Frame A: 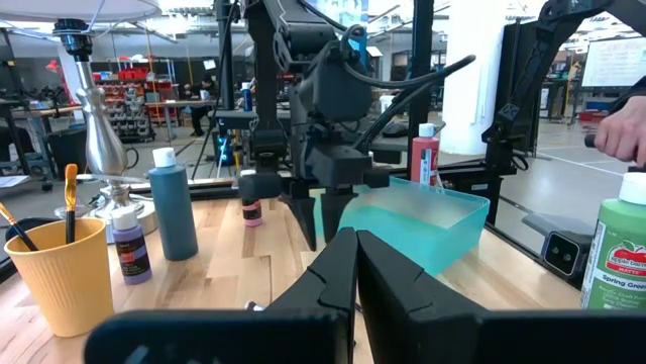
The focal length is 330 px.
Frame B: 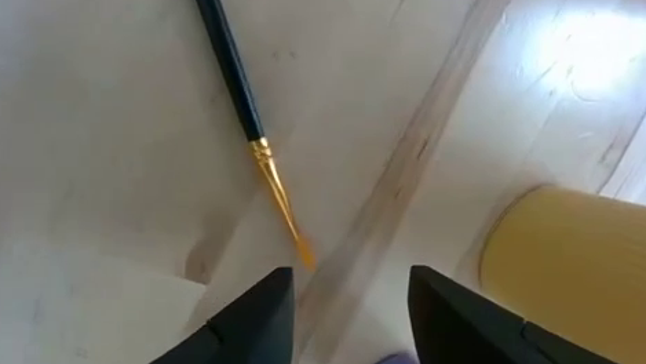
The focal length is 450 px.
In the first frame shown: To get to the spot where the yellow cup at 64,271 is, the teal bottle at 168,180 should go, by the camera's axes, 4 centimetres left, 9 centimetres down and 14 centimetres back.
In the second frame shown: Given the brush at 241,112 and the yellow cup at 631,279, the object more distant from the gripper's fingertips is the yellow cup.
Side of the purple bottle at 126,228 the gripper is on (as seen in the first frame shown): right
